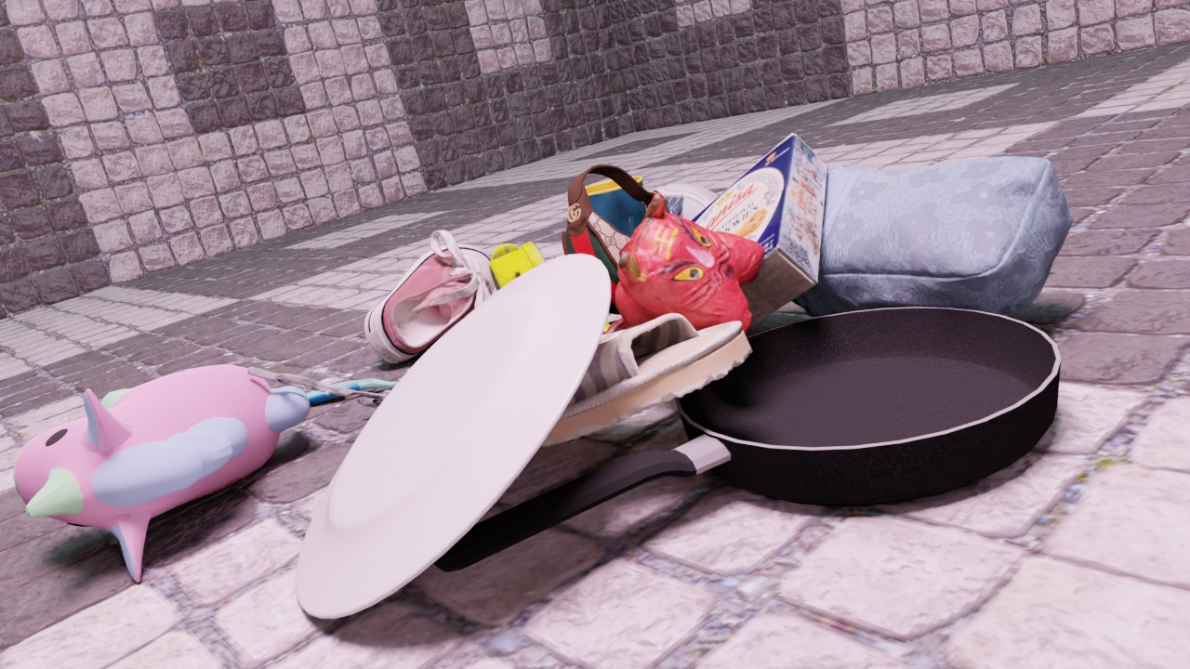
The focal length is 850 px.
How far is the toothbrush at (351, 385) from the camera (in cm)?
78.1
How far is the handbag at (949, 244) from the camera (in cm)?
60.6
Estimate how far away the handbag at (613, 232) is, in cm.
78.6
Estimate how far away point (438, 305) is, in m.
0.873
